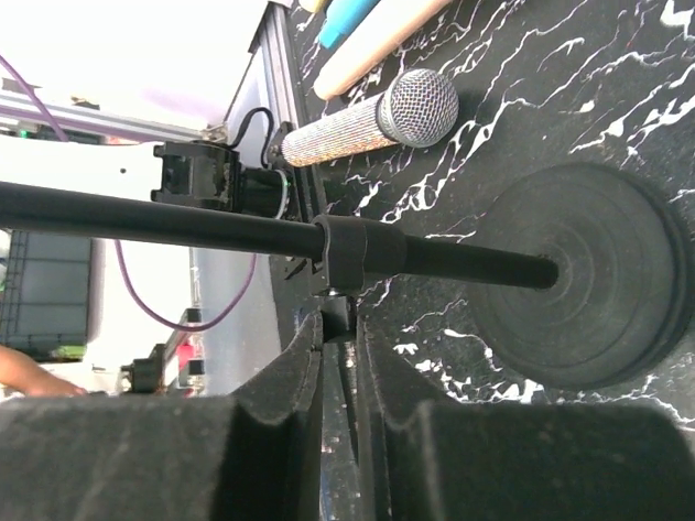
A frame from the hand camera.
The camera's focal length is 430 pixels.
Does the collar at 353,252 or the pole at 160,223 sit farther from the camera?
It's the collar.
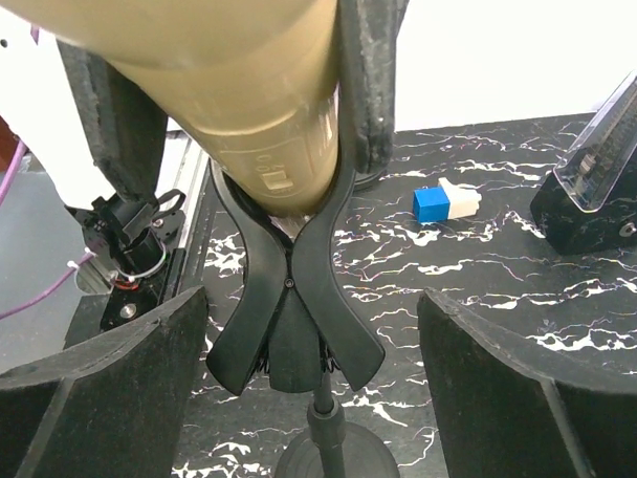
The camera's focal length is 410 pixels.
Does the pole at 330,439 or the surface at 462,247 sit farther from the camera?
It's the surface at 462,247.
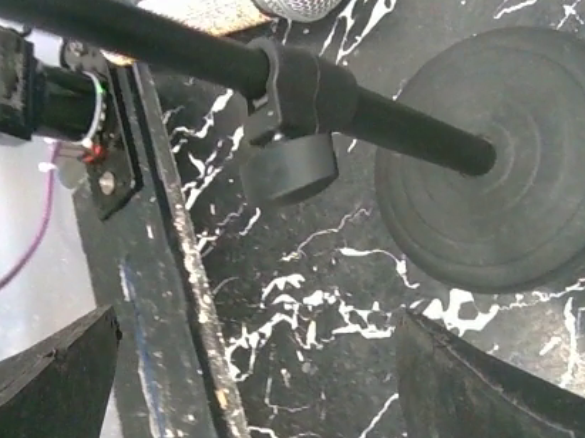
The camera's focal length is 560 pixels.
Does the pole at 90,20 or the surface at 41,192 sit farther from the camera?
It's the surface at 41,192.
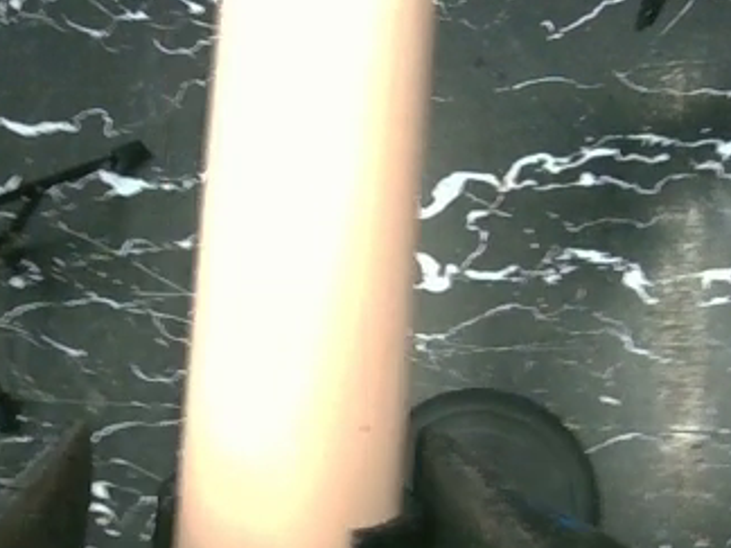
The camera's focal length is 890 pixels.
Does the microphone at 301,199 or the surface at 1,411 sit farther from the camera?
It's the surface at 1,411.
